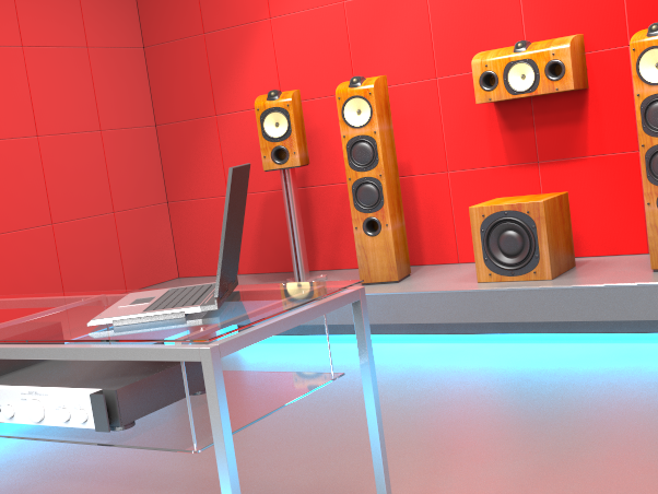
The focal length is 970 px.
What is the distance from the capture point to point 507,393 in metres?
3.56

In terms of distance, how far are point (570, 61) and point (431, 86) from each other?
86cm

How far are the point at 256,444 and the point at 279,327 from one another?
1595 mm

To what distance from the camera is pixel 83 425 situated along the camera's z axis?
194 cm

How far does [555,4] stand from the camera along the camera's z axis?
4.79 metres

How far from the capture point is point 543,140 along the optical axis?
4.93 metres

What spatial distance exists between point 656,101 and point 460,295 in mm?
1178

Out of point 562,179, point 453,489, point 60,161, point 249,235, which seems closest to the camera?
point 453,489

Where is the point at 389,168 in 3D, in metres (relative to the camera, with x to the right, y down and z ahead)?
(0.30, -0.39, 4.90)

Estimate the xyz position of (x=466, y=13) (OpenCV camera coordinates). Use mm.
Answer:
(705, -1201, 5034)

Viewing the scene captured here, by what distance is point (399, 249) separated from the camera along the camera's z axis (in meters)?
4.94

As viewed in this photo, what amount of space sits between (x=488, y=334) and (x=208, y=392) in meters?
3.05

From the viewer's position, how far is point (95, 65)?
19.1 ft

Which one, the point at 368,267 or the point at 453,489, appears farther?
the point at 368,267

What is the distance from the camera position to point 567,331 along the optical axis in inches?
173

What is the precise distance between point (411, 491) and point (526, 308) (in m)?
1.73

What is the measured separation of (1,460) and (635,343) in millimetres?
2566

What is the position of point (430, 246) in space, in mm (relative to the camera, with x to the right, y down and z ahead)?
(555, -2, 5354)

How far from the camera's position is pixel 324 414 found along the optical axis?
11.8 feet

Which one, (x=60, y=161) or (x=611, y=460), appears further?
(x=60, y=161)

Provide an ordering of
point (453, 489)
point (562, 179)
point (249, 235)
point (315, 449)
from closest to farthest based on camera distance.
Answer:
point (453, 489), point (315, 449), point (562, 179), point (249, 235)

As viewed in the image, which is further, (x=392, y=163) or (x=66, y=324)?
(x=392, y=163)

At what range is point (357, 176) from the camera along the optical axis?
16.0 feet
